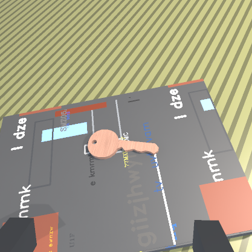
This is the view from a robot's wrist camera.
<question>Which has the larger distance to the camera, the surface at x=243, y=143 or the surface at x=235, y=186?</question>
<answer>the surface at x=243, y=143</answer>
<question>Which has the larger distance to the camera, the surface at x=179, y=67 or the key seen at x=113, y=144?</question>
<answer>the surface at x=179, y=67</answer>
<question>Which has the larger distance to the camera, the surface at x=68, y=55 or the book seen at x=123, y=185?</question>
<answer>the surface at x=68, y=55</answer>
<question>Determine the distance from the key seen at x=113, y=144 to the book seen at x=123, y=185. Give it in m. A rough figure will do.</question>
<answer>0.03 m</answer>
